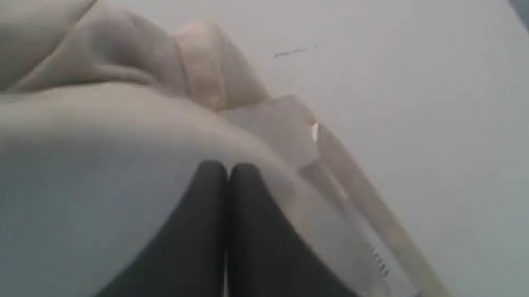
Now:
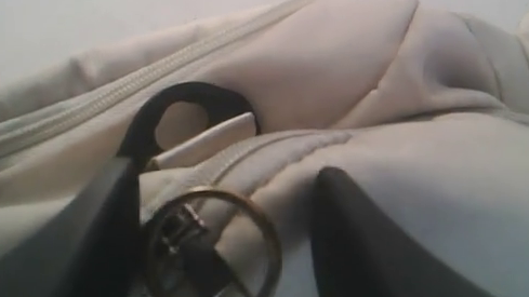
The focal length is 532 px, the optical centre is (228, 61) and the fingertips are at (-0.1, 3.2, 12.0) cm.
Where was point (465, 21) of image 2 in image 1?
[132, 17]
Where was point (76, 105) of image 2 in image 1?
out of view
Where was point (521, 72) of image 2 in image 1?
[174, 60]
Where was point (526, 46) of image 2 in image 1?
[179, 44]
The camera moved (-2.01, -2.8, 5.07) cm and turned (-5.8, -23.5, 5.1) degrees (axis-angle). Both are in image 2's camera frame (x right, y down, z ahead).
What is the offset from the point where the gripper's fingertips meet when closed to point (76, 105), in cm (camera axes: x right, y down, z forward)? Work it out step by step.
Same point in image 1: out of view, so can't triangulate
Depth by eye: about 17.1 cm
Right of the camera = (x - centre x) * depth / focal length = (76 - 228) * 17.1 / 532 = -4.9 cm
Down from the camera = (y - centre y) * depth / focal length = (105 - 61) * 17.1 / 532 = 1.4 cm
Offset = (right, down, depth) - fingertips = (-4.9, 1.4, 17.1) - (-0.1, 3.2, 12.0) = (-4.8, -1.8, 5.1) cm
Between the fingers? no
